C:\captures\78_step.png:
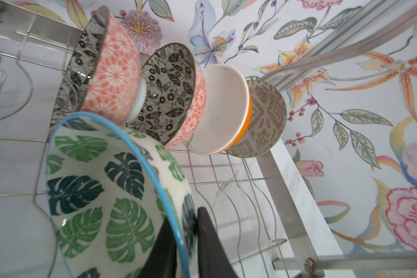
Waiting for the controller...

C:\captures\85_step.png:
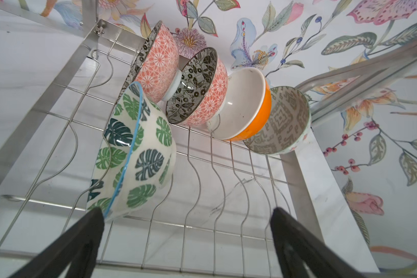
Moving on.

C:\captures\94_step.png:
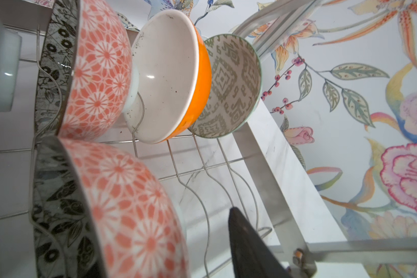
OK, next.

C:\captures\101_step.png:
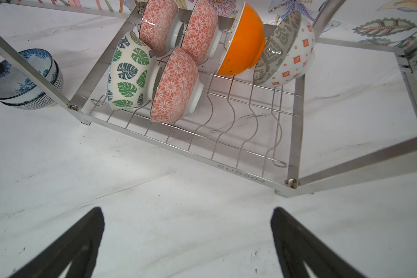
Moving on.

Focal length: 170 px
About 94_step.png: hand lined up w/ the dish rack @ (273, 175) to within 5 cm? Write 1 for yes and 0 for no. 0
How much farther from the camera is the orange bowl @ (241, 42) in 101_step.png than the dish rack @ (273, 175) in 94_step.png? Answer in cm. 4.7
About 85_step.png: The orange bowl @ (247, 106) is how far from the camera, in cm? 24.2
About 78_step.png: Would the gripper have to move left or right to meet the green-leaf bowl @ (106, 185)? left
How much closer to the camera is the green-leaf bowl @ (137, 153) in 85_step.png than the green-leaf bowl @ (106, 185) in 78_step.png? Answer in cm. 2.7
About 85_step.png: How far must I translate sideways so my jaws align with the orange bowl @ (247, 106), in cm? right by 8.4
